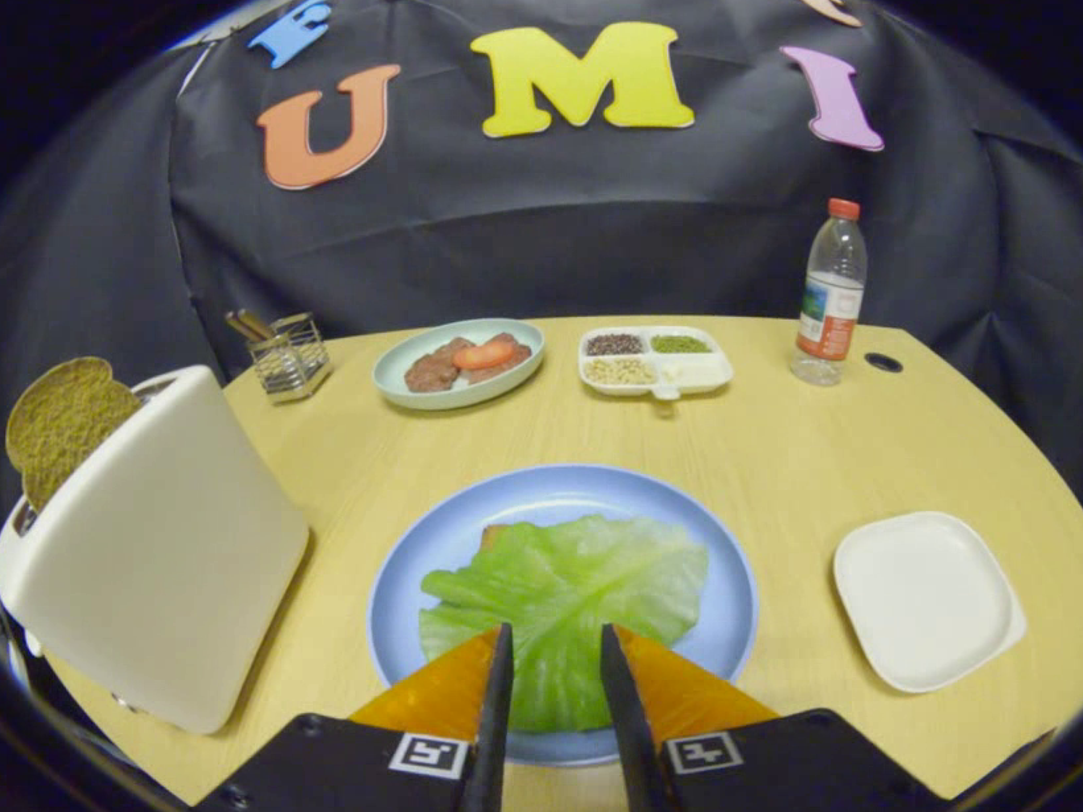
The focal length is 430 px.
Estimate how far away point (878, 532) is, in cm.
23.3
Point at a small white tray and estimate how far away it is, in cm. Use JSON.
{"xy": [694, 372], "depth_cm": 42.7}
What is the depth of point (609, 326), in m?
0.587
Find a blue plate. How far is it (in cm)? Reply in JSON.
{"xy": [540, 494], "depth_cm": 29.2}
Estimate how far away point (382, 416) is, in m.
0.428
